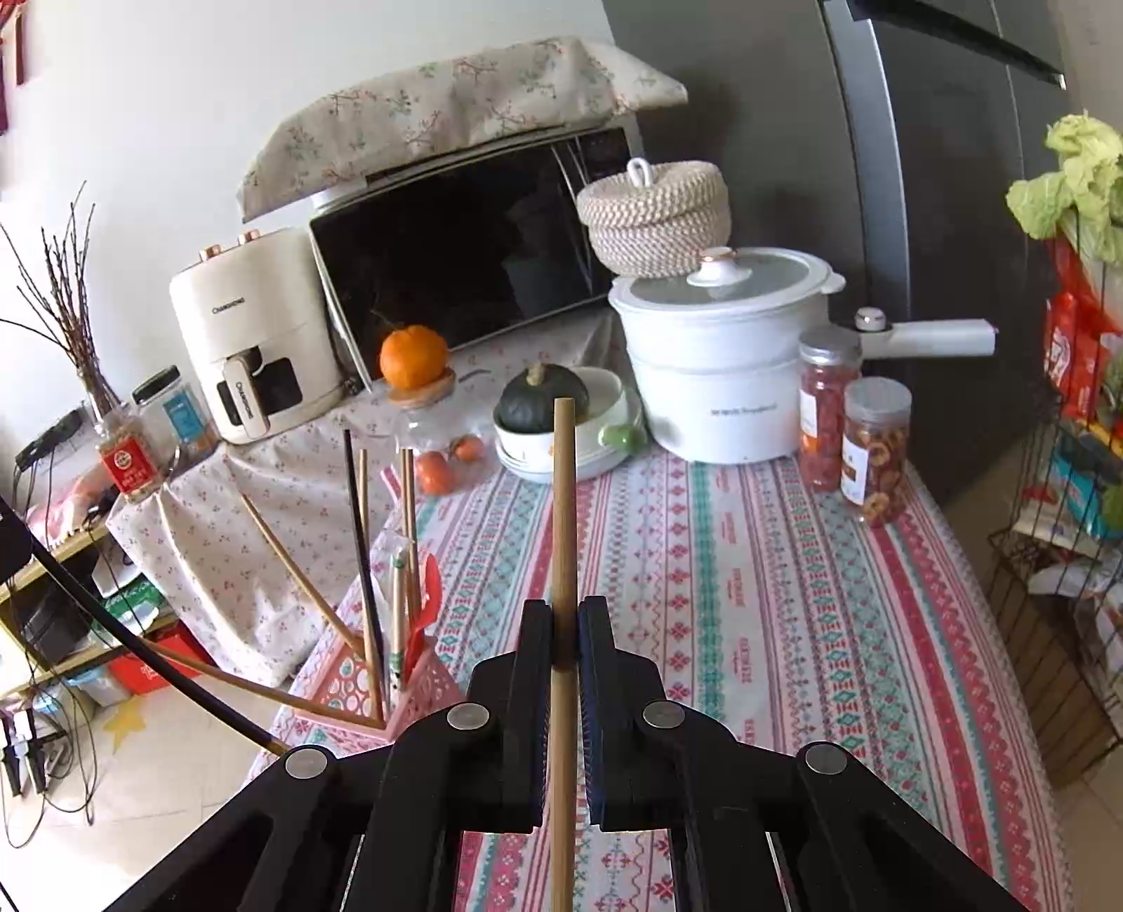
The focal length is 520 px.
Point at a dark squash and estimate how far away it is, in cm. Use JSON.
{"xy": [524, 410], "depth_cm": 55.5}
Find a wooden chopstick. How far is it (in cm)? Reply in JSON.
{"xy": [317, 600], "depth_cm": 31.5}
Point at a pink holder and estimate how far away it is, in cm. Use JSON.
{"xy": [341, 685], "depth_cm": 30.6}
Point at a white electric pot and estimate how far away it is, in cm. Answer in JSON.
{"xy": [711, 337], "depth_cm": 43.7}
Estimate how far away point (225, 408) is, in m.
0.664
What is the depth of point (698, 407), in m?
0.489
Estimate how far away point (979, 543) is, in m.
0.650
